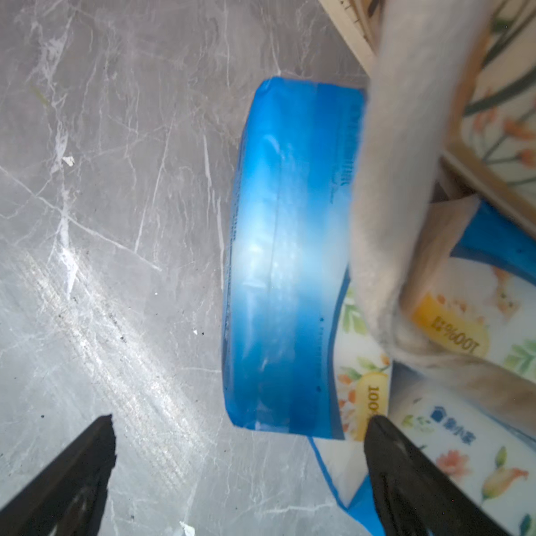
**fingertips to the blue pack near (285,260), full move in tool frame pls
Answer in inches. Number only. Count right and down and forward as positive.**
[0.6, -1.4, 1.7]

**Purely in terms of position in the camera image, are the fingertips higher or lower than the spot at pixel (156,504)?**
higher

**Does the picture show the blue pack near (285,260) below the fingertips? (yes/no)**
no

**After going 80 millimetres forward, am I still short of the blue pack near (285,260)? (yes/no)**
no

